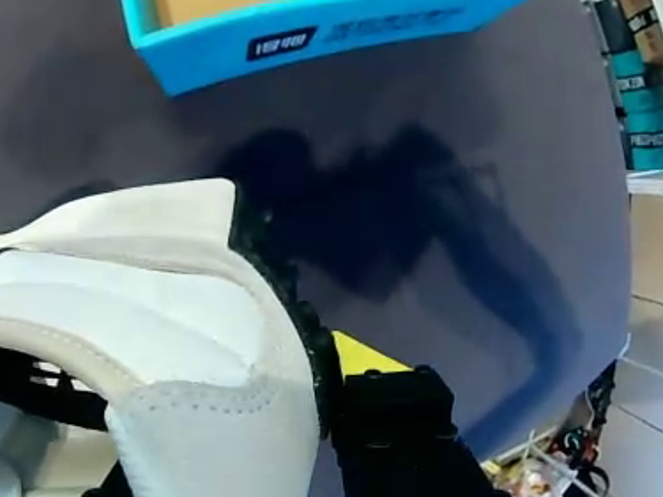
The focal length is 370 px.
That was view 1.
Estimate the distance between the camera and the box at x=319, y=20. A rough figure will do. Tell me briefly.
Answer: 24 centimetres.
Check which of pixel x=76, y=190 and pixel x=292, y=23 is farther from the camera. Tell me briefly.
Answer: It's pixel x=76, y=190.
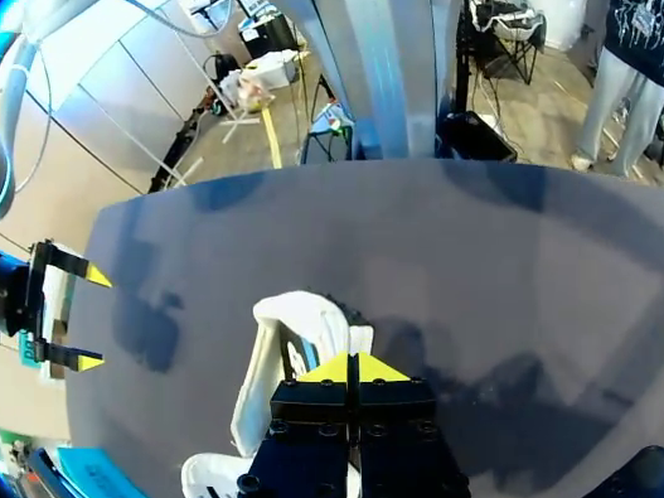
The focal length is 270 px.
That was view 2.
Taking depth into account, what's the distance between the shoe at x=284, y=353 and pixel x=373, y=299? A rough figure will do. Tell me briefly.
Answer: That's roughly 11 centimetres.
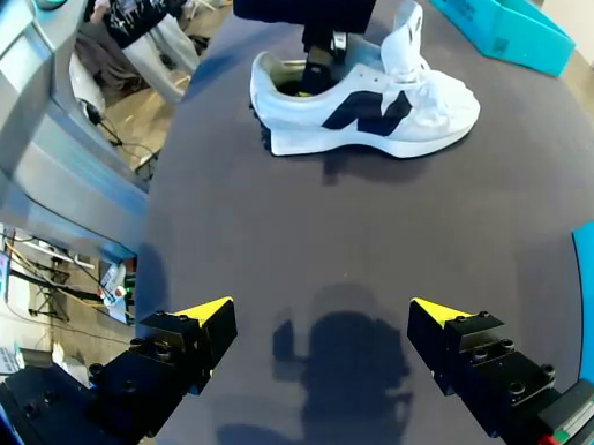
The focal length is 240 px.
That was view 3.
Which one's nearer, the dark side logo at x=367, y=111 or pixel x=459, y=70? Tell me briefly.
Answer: Going with the dark side logo at x=367, y=111.
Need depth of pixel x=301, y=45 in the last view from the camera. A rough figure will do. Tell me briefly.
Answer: I'd estimate 39 centimetres.
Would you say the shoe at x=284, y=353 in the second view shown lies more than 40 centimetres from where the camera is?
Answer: no
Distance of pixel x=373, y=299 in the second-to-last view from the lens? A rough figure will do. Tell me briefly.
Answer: It's 28 centimetres away.
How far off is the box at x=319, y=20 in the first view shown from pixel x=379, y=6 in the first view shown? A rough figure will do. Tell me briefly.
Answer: It comes to 5 centimetres.
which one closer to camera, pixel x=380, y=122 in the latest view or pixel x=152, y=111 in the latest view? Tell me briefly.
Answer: Closer: pixel x=380, y=122 in the latest view
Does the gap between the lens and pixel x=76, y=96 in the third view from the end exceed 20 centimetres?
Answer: yes
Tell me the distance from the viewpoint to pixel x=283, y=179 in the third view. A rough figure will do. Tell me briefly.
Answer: Somewhere near 29 centimetres.
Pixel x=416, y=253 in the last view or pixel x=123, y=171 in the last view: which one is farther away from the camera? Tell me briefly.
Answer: Pixel x=123, y=171 in the last view, I'd say.
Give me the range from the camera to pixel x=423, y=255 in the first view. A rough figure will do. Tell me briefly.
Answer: Roughly 41 centimetres.
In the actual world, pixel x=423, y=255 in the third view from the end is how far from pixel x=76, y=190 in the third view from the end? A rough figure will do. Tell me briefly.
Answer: roughly 38 centimetres
